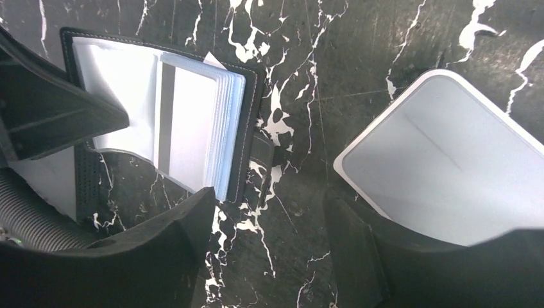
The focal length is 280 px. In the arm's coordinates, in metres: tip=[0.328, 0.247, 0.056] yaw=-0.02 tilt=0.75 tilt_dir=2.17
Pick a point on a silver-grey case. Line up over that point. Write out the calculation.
Silver-grey case: at (449, 160)
Going straight down, the gripper lands at: (298, 170)
Error right in the image ~ 0.081 m
Error up in the image ~ 0.024 m
Image right, in the arm's axes = (cos(yaw), sin(yaw)) = (cos(-0.02), sin(-0.02)) = (1.000, -0.020)
Image up, in the arm's axes = (-sin(yaw), cos(yaw)) = (0.020, 1.000)
Move = error right * image right + error up * image up = 0.081 * (1.000, -0.020) + 0.024 * (0.020, 1.000) = (0.081, 0.022) m
Goal = tip + move = (0.328, 0.247) + (0.081, 0.022) = (0.409, 0.269) m
Length of the move = sqrt(0.081**2 + 0.022**2) = 0.084 m
Lined up before moving (within 0.02 m)? 0.084 >= 0.02, so no
